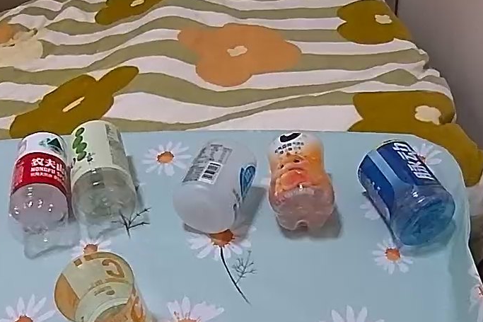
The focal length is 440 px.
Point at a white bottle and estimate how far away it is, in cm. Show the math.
Pixel: (211, 192)
Endpoints: (193, 229), (236, 142)
Span in pixels = sqrt((236 - 193)^2 + (229 - 142)^2) = 97 px
True span: about 9.2 cm
Depth = focal length * true span / span in pixels = 440 * 9.2 / 97 = 41.7 cm
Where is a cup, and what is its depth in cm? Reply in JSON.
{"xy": [97, 298], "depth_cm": 29.6}
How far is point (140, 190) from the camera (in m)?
0.46
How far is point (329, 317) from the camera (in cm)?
35.9
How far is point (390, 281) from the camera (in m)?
0.38
